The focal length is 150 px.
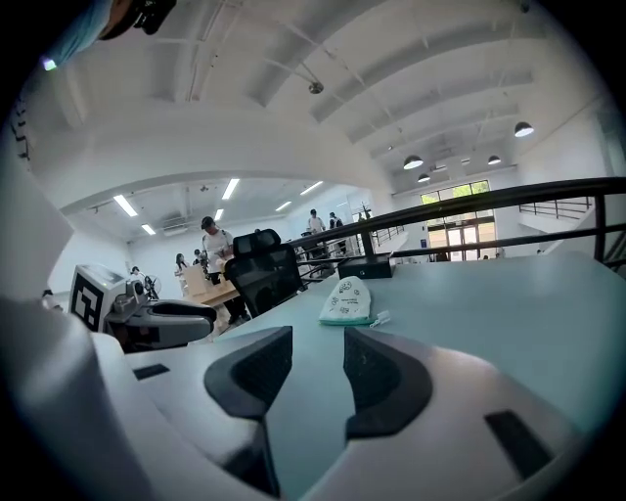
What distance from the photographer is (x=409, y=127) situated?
9.637 feet

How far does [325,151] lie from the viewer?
10.310ft

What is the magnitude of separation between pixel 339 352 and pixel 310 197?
19.583 feet

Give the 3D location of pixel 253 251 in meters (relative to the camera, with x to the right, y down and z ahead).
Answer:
(-0.439, -0.005, 1.013)

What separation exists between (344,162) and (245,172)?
2844 mm

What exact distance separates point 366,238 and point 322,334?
69.6 cm

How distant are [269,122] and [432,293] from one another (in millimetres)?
3351

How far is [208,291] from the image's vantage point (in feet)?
4.492

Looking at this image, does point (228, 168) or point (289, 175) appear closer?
point (228, 168)

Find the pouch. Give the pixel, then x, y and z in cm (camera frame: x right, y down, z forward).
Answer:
[346, 299], at (9.6, 14.5, 43.6)

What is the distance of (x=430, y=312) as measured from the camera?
11.63 inches

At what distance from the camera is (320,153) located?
3.030 meters

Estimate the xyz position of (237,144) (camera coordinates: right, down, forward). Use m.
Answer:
(-1.180, -1.640, 1.791)

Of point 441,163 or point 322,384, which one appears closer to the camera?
point 322,384

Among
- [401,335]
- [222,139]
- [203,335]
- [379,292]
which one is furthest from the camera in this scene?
[222,139]

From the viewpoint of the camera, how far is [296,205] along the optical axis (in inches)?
224.16

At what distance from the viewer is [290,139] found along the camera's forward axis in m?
2.492

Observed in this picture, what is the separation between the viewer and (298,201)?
5.676 meters
